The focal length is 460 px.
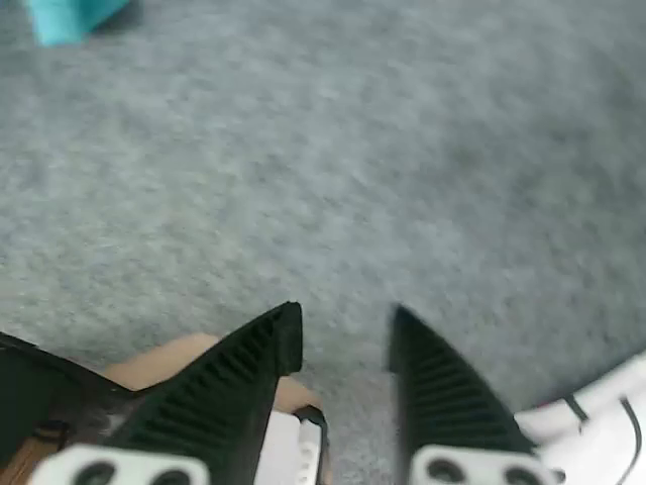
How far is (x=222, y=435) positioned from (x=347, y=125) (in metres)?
0.138

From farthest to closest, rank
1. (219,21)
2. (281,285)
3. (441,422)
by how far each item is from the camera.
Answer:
(281,285), (219,21), (441,422)

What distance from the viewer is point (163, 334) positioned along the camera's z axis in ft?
0.783

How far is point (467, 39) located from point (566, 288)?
128mm

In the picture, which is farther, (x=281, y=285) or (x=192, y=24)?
(x=281, y=285)

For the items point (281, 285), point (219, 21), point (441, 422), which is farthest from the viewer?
point (281, 285)

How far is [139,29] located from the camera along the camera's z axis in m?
0.174

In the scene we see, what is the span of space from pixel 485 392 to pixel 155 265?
170 millimetres

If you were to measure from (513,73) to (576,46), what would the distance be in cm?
2.5

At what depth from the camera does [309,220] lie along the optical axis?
0.210 metres

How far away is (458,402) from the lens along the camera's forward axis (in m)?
0.092

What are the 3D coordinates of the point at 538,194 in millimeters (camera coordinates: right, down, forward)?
(97, -20, 203)

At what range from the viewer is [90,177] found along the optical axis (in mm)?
201

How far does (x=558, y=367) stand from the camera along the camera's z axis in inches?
9.61

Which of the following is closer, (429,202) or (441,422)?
(441,422)

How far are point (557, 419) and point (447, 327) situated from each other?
0.078 metres

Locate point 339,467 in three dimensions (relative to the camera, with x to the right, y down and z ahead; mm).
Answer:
(12, 138, 278)

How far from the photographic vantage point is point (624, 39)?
0.176 metres

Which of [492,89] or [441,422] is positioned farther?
[492,89]

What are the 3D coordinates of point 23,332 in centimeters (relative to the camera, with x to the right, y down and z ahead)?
(-15.4, 4.8, 23.9)

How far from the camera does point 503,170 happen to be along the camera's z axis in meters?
0.198

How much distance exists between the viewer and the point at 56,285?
0.226 meters

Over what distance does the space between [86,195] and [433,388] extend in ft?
0.576
